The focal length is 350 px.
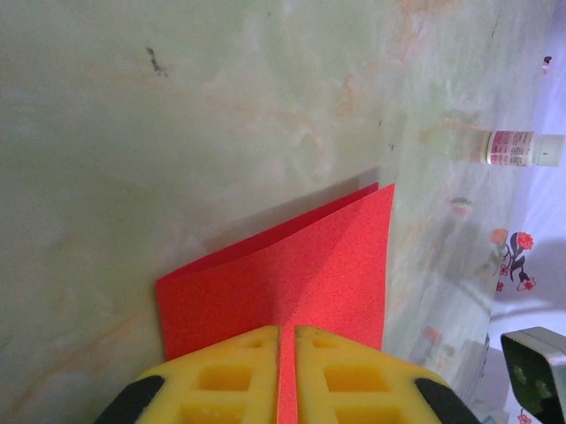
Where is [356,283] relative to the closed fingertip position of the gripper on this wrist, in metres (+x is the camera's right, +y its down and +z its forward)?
(0.027, -0.002, 0.038)

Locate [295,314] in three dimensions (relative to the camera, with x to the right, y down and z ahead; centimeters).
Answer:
(0.4, 3.1, 10.5)

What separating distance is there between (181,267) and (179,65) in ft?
0.13

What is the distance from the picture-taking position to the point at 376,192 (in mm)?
131

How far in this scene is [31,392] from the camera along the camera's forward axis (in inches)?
2.13

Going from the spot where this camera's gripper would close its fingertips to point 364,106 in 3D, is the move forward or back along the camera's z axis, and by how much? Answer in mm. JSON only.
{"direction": "forward", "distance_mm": 25}

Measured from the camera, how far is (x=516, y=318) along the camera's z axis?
2.031ft

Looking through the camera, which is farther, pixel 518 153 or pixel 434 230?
pixel 518 153

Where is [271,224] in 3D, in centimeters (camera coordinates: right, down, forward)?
(-0.3, 0.3, 9.2)

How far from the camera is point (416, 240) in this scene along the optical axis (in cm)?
19.0

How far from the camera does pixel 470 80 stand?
22.0 cm

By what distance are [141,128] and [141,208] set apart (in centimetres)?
1.4

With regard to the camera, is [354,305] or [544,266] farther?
[544,266]

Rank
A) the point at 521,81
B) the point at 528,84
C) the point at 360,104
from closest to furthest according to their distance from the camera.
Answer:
the point at 360,104 → the point at 521,81 → the point at 528,84

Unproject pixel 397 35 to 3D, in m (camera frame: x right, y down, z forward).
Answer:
(0.043, -0.066, 0.130)

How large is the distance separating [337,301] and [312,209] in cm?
3.9

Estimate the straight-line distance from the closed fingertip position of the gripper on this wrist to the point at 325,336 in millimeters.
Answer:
16

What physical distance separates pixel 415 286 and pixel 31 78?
0.20m

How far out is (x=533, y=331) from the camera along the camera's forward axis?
0.631 ft

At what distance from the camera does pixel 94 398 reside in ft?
0.20

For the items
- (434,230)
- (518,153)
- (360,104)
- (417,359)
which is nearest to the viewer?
(360,104)

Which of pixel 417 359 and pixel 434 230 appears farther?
pixel 417 359

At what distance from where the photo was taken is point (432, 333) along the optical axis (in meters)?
0.26

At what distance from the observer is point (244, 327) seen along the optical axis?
8.9cm

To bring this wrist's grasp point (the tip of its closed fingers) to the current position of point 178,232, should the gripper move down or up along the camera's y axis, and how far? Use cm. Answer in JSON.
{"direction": "up", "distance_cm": 2.6}

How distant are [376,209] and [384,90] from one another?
0.04 m

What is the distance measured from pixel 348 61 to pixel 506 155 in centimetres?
24.9
